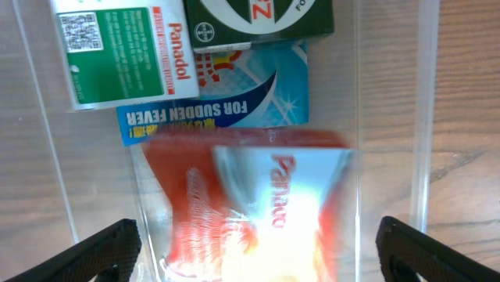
the container at pixel (79, 184) L/R: left
depth at the container at pixel (79, 184) (mm): 162
